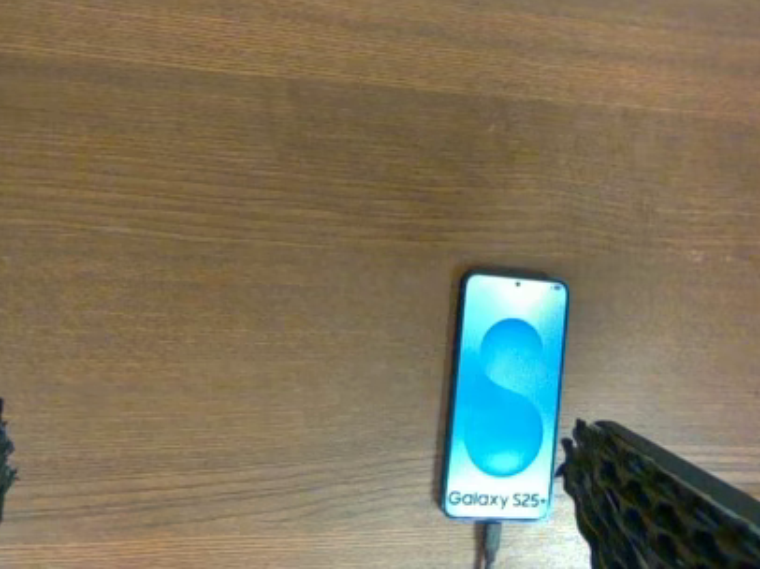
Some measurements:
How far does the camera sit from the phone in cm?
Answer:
39.8 cm
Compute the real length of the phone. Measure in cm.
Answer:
16.0 cm
